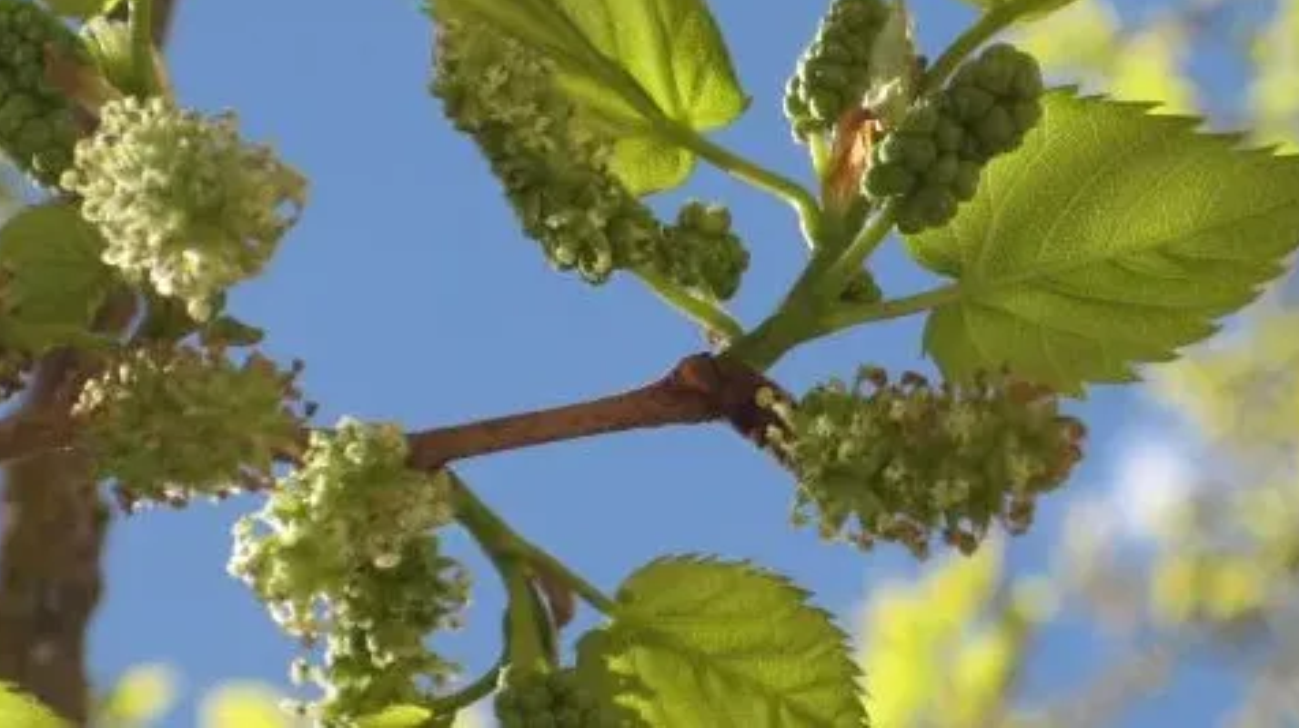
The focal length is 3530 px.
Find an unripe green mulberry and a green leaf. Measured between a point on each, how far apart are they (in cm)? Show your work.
Unripe green mulberry: pixel (926, 456), depth ≈ 27.1 cm
Green leaf: pixel (1120, 238), depth ≈ 29.4 cm
Difference in the image plane ≈ 2.5 cm
Depth difference = 29.4 - 27.1 = 2.3 cm
Distance = √(difference in the image plane² + depth difference²) = √(2.5² + 2.3²) = 3.4 cm
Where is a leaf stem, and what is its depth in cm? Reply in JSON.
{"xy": [517, 543], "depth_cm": 29.0}
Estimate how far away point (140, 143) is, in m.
0.276
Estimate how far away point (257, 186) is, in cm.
27.2
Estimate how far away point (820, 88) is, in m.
0.290
